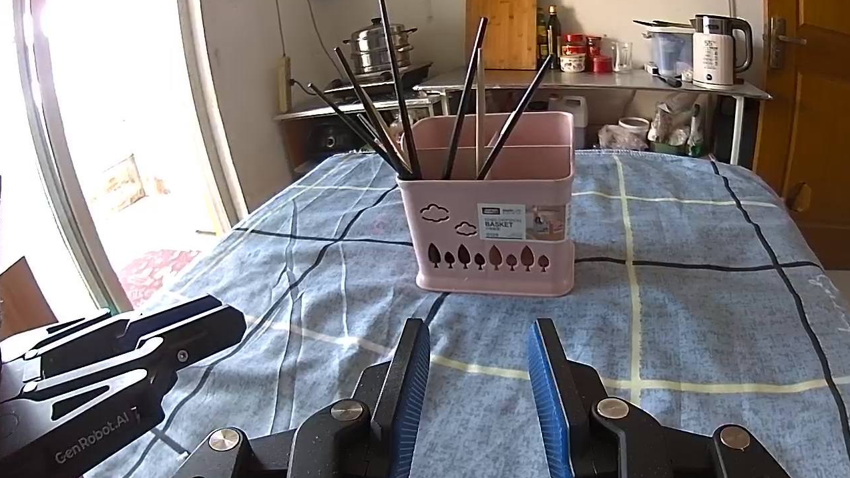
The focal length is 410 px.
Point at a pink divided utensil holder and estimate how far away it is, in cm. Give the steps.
Location: (498, 236)
Opposite edges: (404, 203), (569, 203)
Size in pixels = 569 - 404 = 165 px
True size ≈ 13.7 cm
Depth = focal length · true size / size in pixels = 410 · 13.7 / 165 = 34.0 cm
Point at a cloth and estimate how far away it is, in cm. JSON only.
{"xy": [706, 315], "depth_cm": 29.6}
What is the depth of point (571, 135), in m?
0.337
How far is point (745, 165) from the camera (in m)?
1.263
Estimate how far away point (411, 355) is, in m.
0.102
